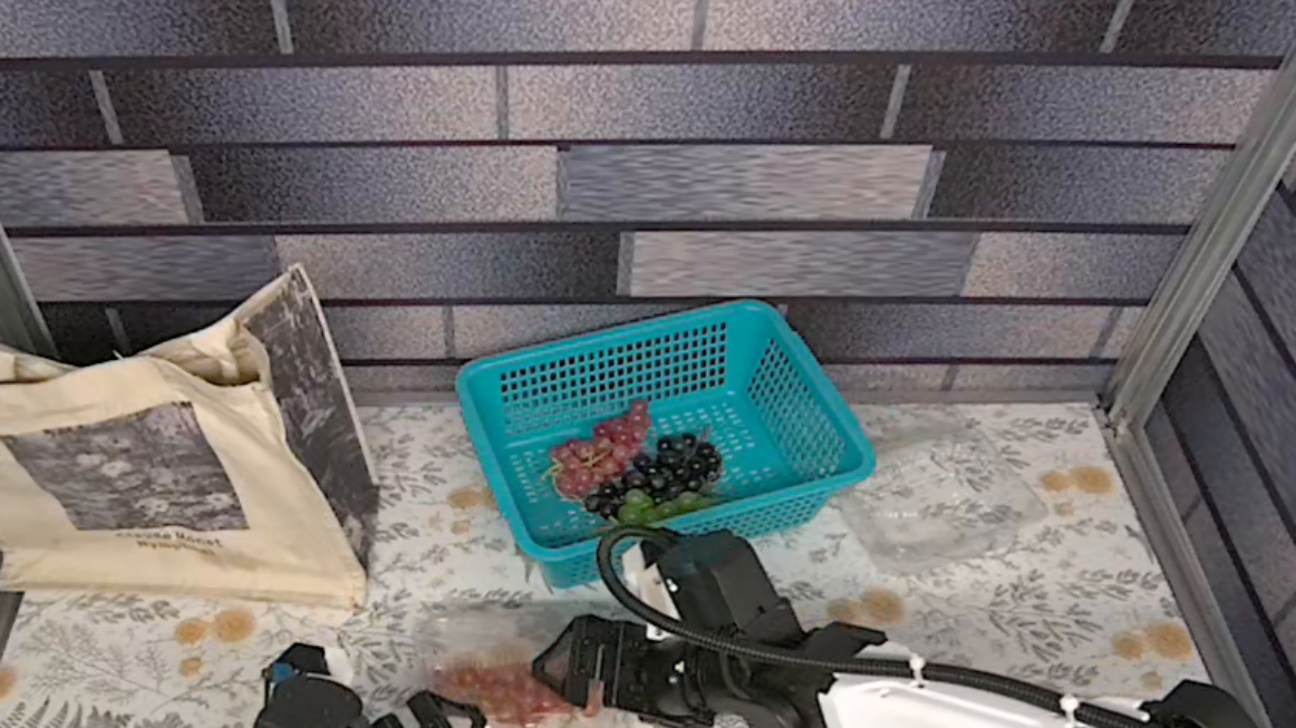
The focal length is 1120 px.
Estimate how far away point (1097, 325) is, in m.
1.213
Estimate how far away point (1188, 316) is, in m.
1.154
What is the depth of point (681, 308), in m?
1.180
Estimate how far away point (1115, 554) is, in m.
1.110
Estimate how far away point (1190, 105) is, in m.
1.011
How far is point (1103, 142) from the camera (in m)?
1.043
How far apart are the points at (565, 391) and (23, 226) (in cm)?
55.9
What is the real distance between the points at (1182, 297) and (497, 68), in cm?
73.2
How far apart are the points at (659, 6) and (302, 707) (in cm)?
65.3
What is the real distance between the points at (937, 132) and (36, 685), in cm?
97.0
